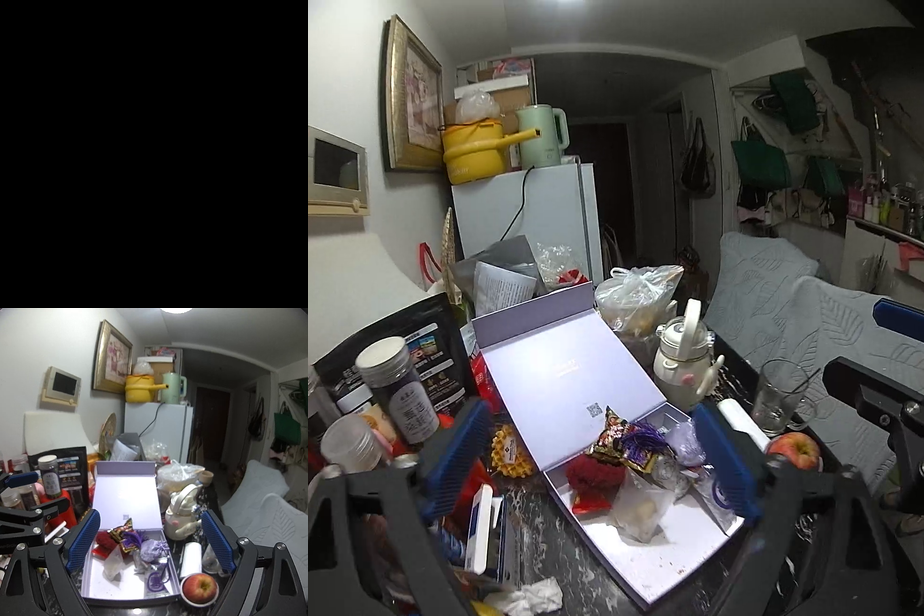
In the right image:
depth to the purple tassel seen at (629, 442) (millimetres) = 349
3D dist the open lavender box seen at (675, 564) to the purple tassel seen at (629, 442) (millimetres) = 179
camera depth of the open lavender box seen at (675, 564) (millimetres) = 241
